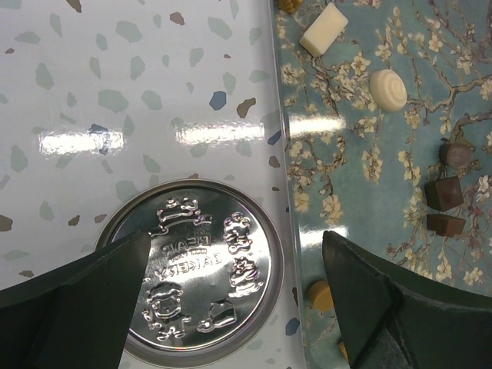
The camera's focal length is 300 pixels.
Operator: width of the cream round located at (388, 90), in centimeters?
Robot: 2.6
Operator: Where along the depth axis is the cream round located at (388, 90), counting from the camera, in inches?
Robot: 9.7
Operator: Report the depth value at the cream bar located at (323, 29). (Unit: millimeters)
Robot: 226
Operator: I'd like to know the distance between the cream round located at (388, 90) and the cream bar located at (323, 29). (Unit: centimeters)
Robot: 7.4
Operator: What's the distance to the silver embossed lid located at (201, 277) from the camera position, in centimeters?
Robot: 23.0
